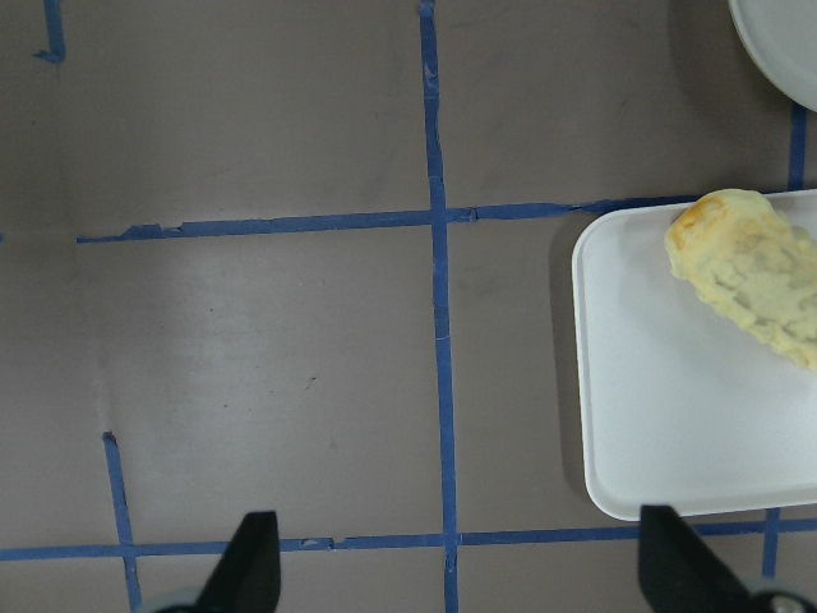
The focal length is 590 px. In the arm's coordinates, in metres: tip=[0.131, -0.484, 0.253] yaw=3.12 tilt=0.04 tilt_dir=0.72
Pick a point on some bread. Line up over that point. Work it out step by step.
Bread: pixel (747, 262)
Spot straight below the gripper: (441, 344)
Gap right in the picture ≈ 0.185 m
Gap up in the picture ≈ 0.058 m
Picture right, in the arm's axes = (cos(yaw), sin(yaw)) = (cos(3.12), sin(3.12)) = (-1.000, 0.022)
Picture up, in the arm's axes = (-sin(yaw), cos(yaw)) = (-0.022, -1.000)
Move = gap right × picture right + gap up × picture up = 0.185 × (-1.000, 0.022) + 0.058 × (-0.022, -1.000) = (-0.186, -0.054) m
Goal = tip + move = (0.131, -0.484) + (-0.186, -0.054) = (-0.055, -0.538) m
Distance to move = √((-0.186)² + (-0.054)²) = 0.194 m
Lined up already (within 0.02 m)? 0.194 ≥ 0.02, so no
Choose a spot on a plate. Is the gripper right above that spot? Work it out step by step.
Plate: pixel (698, 420)
Spot straight below the gripper: (441, 344)
Gap right in the picture ≈ 0.183 m
Gap up in the picture ≈ -0.057 m
Picture right, in the arm's axes = (cos(yaw), sin(yaw)) = (cos(3.12), sin(3.12)) = (-1.000, 0.022)
Picture up, in the arm's axes = (-sin(yaw), cos(yaw)) = (-0.022, -1.000)
Move = gap right × picture right + gap up × picture up = 0.183 × (-1.000, 0.022) + (-0.057) × (-0.022, -1.000) = (-0.182, 0.061) m
Goal = tip + move = (0.131, -0.484) + (-0.182, 0.061) = (-0.051, -0.423) m
Distance to move = √((-0.182)² + 0.061²) = 0.192 m
Lined up (within 0.02 m)? 0.192 ≥ 0.02, so no
